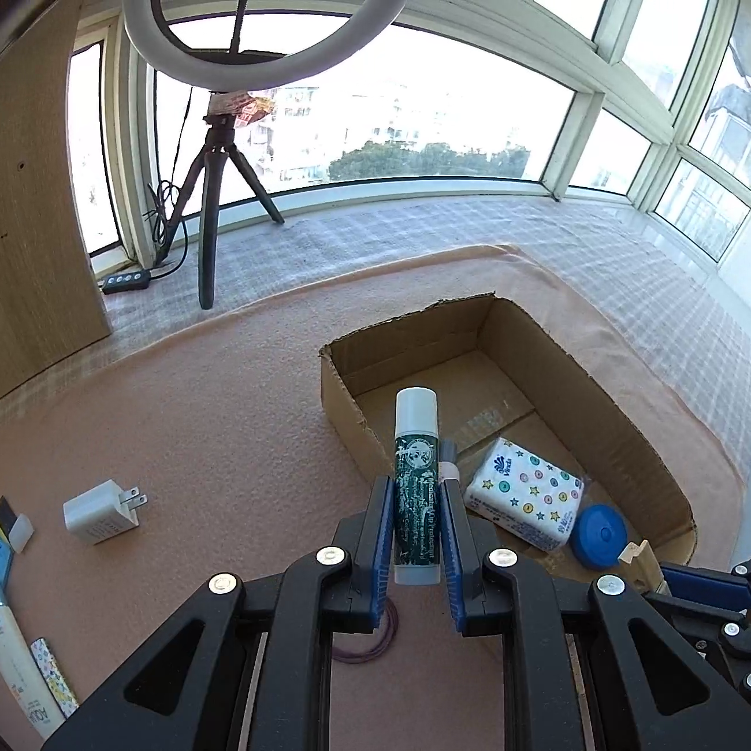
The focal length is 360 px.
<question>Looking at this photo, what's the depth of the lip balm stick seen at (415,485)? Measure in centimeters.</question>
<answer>11.5 cm.</answer>
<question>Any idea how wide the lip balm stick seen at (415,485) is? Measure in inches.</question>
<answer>0.6 in.</answer>
